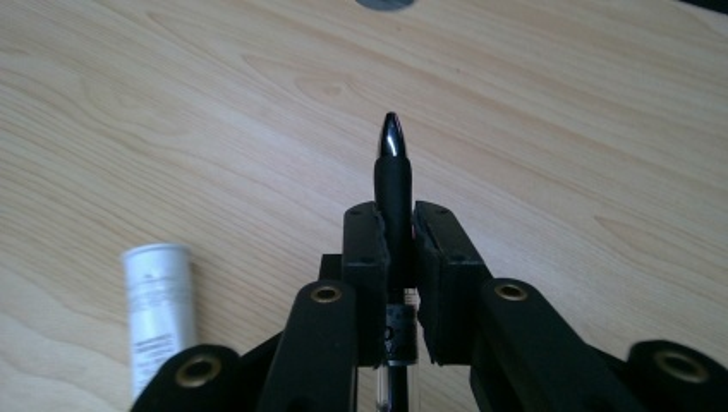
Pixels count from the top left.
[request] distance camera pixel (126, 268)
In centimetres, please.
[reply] Its depth is about 14.9 cm.
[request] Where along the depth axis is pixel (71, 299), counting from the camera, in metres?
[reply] Approximately 0.165 m.
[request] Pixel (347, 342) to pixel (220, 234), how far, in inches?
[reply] The distance is about 5.5 in.
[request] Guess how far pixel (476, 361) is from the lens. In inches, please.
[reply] 2.9 in.
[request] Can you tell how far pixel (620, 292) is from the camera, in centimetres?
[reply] It's roughly 17.3 cm from the lens.
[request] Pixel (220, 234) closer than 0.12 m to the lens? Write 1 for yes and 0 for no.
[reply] 0
